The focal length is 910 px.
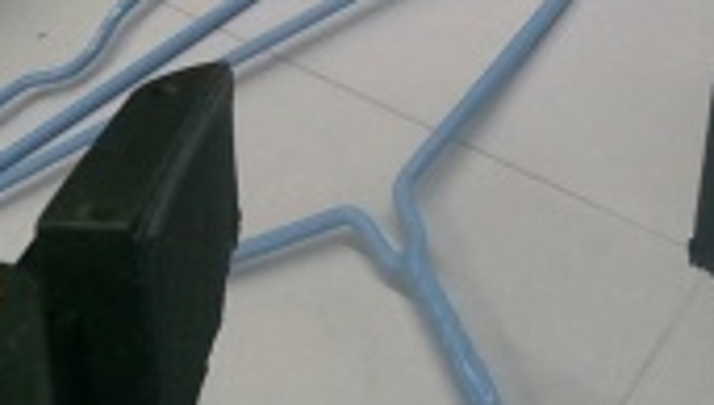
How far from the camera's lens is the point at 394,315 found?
190 mm

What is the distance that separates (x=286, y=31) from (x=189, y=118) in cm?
15.7

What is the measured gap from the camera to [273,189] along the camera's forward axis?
222 mm

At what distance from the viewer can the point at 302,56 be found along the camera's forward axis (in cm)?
24.4

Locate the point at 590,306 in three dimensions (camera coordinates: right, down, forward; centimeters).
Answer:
(4.4, 1.9, 17.4)

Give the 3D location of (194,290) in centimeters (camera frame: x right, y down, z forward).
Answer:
(-1.5, 0.8, 8.6)

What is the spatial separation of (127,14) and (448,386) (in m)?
0.17

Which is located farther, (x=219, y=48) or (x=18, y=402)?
(x=219, y=48)

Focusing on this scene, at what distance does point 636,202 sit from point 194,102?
0.11 metres

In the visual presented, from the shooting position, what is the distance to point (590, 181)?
18.7 centimetres

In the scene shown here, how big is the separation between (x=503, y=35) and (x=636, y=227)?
0.06 meters

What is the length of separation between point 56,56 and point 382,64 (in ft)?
0.39

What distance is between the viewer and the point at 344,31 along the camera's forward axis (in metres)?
0.24

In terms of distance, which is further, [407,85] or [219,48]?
[219,48]

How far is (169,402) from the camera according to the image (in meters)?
0.08

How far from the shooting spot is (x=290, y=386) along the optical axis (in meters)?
0.19

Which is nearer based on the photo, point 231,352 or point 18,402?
point 18,402

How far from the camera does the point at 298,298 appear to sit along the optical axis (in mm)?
202

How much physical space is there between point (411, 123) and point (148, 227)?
14.7 centimetres

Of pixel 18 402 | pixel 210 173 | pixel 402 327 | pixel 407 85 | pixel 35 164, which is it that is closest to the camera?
pixel 18 402

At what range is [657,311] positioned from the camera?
6.62 inches

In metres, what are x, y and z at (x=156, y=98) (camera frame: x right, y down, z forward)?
(-0.021, -0.011, 0.096)

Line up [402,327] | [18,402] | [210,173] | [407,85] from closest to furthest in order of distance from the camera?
[18,402] < [210,173] < [402,327] < [407,85]
